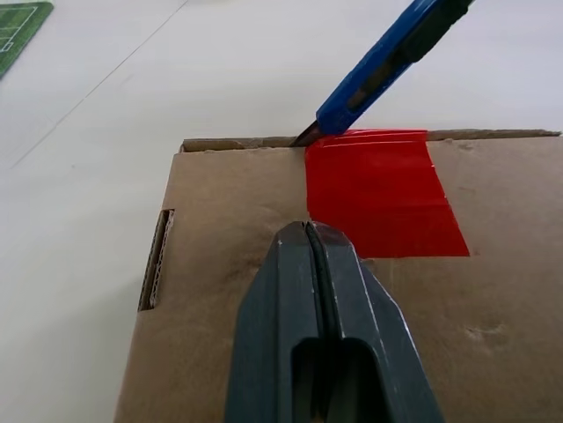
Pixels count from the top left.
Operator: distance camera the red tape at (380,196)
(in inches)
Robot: About 4.6 inches.
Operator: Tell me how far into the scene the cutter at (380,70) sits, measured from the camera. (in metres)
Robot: I'd estimate 0.109 metres.
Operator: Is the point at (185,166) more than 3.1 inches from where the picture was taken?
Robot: Yes
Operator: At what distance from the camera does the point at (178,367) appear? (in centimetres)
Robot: 8.1 centimetres, roughly.
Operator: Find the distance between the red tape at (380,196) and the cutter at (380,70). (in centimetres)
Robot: Straight line: 4.1 centimetres.
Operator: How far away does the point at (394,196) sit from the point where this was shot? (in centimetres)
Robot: About 11.7 centimetres.
